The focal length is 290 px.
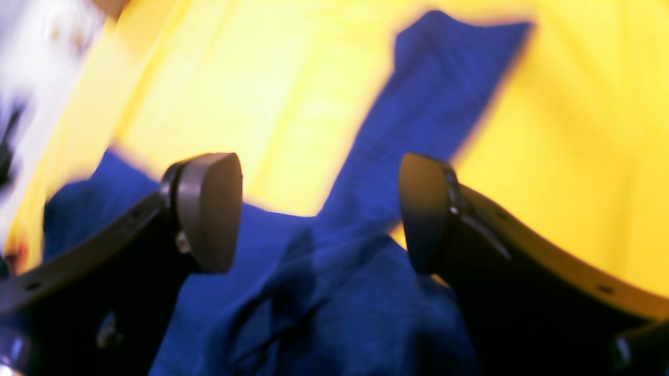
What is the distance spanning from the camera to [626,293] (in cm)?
4.8

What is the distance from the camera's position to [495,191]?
161 mm

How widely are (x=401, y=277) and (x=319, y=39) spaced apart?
0.665 ft

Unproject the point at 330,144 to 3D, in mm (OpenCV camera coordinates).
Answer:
(-3, -32, 209)

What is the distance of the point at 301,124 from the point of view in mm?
223

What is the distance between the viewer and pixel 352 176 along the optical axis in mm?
195

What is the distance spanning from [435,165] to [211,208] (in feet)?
0.216

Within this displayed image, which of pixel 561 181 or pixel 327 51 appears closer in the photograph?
pixel 561 181

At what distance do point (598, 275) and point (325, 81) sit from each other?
211 mm

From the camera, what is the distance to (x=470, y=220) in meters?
0.071

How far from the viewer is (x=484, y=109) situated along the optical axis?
0.180 metres

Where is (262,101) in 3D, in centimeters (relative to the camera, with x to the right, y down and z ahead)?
(-6.1, -7.4, 24.3)

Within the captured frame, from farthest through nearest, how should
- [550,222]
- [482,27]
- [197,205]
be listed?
[482,27] > [550,222] > [197,205]

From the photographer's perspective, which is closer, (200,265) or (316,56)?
(200,265)

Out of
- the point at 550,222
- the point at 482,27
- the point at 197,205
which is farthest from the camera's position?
the point at 482,27

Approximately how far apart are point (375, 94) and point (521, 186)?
0.113 metres

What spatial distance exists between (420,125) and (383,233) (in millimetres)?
77

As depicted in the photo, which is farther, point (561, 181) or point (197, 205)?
point (561, 181)

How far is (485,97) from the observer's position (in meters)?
0.182

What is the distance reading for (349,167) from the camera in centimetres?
19.9

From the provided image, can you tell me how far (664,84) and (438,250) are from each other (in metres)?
0.181

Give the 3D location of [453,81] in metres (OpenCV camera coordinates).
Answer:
(0.080, -0.072, 0.193)

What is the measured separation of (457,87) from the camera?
0.627 ft
